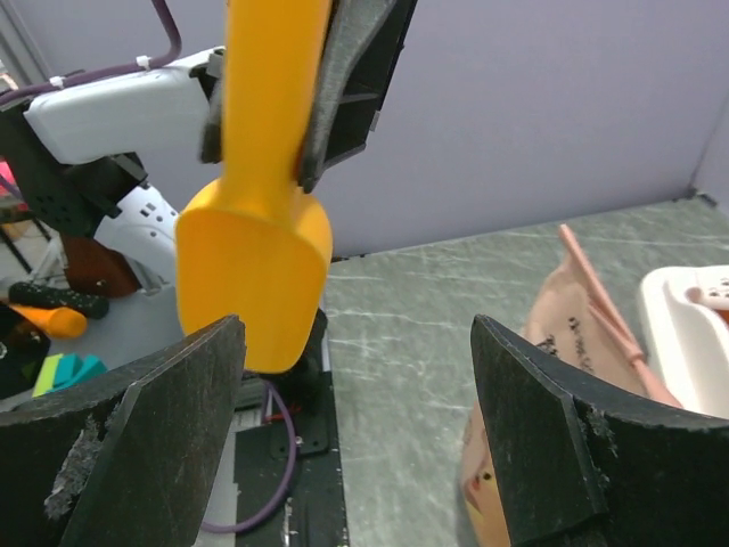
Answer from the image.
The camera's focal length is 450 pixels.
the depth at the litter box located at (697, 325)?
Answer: About 17.2 in.
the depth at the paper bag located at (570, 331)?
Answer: About 13.5 in.
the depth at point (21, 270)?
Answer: About 60.7 in.
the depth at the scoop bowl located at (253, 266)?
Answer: About 6.4 in.
